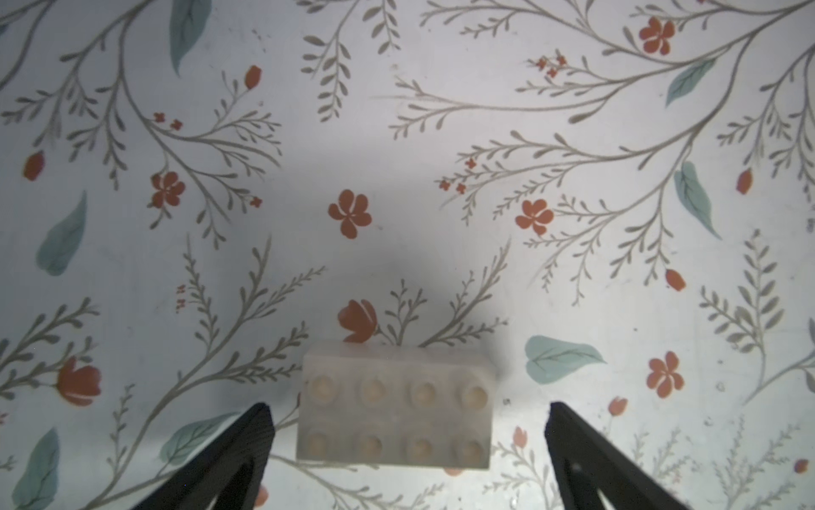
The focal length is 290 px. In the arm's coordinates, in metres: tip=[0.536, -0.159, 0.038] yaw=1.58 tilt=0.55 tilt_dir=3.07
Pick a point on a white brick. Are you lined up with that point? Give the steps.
White brick: pixel (394, 406)
Where the gripper would land: (407, 416)
Gap right in the image ≈ -0.005 m
Gap up in the image ≈ 0.005 m
Image right, in the arm's axes = (cos(yaw), sin(yaw)) = (cos(1.58), sin(1.58)) = (-0.009, 1.000)
Image up, in the arm's axes = (-sin(yaw), cos(yaw)) = (-1.000, -0.009)
Move = gap right × image right + gap up × image up = -0.005 × (-0.009, 1.000) + 0.005 × (-1.000, -0.009) = (-0.005, -0.005) m
New position = tip + move = (0.536, -0.159) + (-0.005, -0.005) = (0.531, -0.164) m
Length of the move = √((-0.005)² + (-0.005)²) = 0.007 m
Lined up (within 0.02 m)? 0.007 < 0.02, so yes
